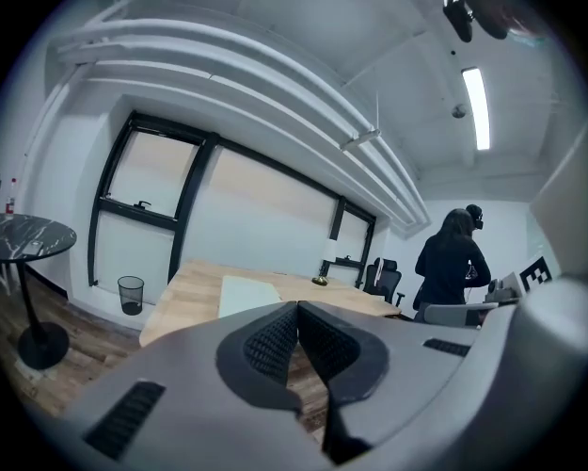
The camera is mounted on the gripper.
What's the distance to the spot at pixel 341,173 from the camera position?
1.42 m
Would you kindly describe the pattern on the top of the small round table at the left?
The tabletop has a marble-like pattern of pale veins on a dark surface.
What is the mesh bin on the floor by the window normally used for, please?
It is normally used for holding rubbish or waste paper.
How much depth separates the spot at pixel 172,300 from the spot at pixel 204,198?
0.78 m
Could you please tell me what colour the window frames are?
The window frames are black.
Report the depth value at the spot at pixel 389,286.
1.70 m
Are the camera and the spot seen at 246,295 more than 0.2 m apart? Answer yes or no.
Yes
